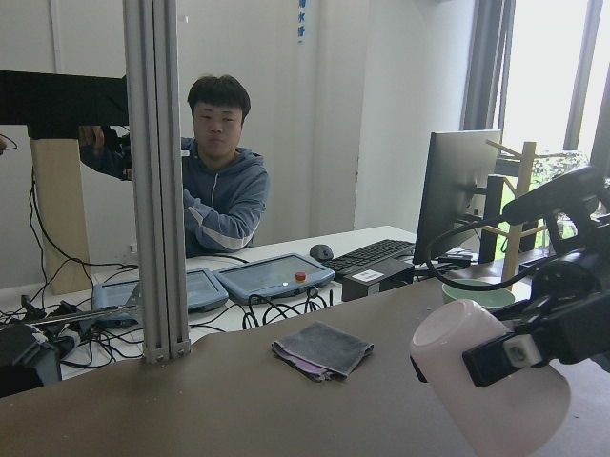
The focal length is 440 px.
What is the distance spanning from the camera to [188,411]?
55.0 centimetres

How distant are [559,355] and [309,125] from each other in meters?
2.449

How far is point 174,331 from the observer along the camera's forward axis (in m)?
0.650

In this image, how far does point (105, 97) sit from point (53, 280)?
461 mm

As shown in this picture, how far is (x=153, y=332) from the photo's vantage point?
2.098ft

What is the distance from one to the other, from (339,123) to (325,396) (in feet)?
6.886

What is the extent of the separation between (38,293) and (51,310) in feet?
0.354

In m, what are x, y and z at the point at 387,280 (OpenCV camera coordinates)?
(0.191, 0.115, 1.036)

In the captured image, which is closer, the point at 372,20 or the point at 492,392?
the point at 492,392

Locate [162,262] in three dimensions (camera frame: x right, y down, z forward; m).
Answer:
(-0.198, 0.043, 0.614)

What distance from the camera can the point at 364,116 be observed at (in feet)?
7.895

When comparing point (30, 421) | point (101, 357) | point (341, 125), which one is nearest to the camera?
point (30, 421)

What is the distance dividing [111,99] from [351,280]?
0.712 meters

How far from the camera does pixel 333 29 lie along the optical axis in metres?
2.395

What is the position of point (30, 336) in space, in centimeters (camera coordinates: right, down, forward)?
(-41.9, 16.1, 67.5)

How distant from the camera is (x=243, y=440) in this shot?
0.508 metres

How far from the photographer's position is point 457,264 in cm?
119.6

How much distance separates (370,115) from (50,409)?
2.178m

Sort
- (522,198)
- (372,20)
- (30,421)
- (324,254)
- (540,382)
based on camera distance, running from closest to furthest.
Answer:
1. (540,382)
2. (522,198)
3. (30,421)
4. (324,254)
5. (372,20)

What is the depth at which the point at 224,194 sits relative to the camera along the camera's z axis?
1391 millimetres

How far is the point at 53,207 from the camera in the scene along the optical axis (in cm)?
105.7

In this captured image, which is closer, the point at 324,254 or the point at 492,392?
the point at 492,392

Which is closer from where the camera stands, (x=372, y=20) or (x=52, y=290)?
(x=52, y=290)
